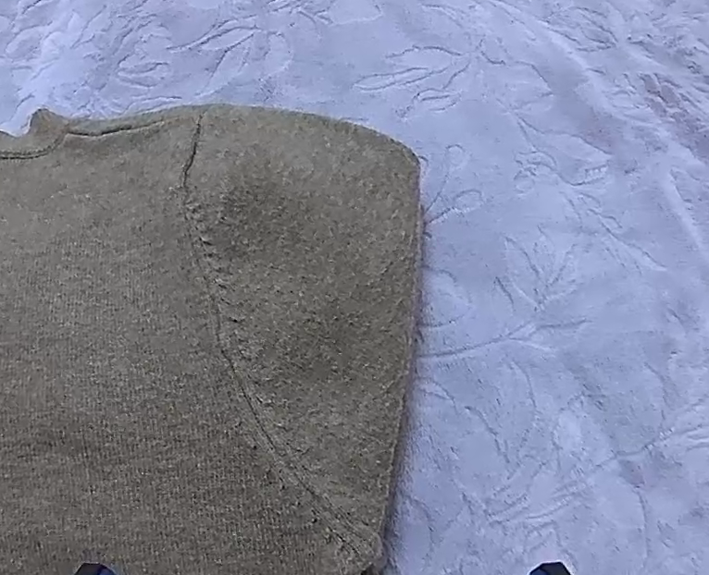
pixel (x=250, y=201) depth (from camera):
208 mm
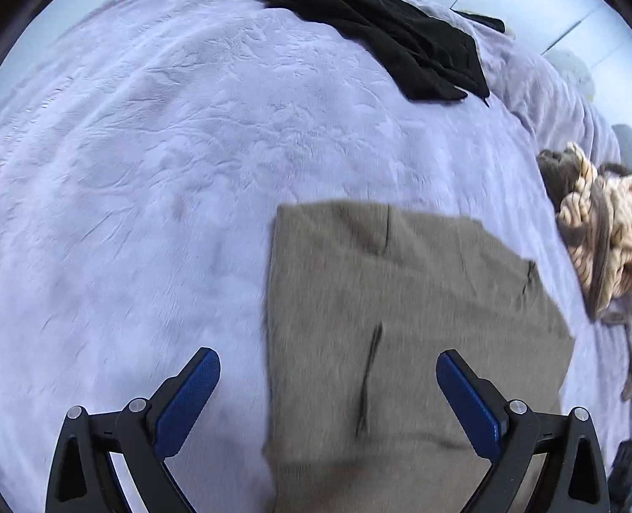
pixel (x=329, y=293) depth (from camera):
167 mm
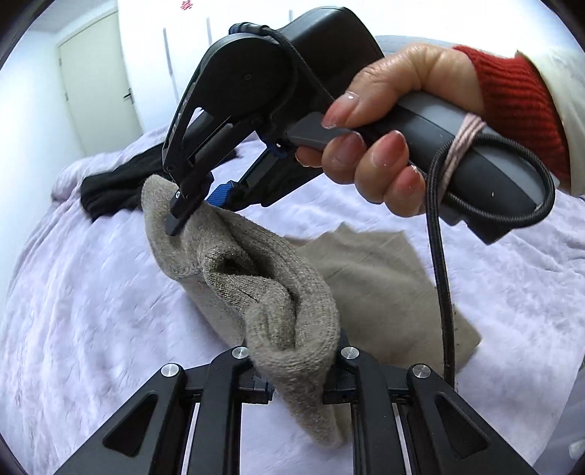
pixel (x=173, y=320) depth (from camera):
284 mm
